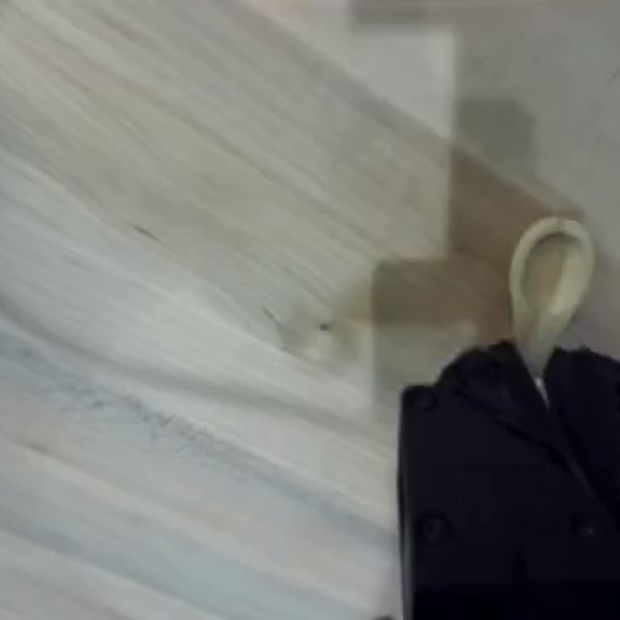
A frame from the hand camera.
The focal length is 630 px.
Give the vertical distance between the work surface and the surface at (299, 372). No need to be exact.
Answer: approximately 0 mm
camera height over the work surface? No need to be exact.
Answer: approximately 197 mm
